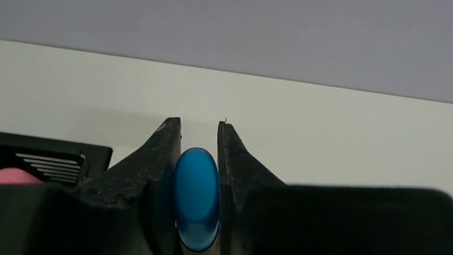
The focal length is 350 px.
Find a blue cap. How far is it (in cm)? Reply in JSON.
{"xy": [197, 177], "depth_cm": 10.6}
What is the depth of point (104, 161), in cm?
25.0
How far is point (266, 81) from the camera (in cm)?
43.4
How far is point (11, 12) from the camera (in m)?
0.414
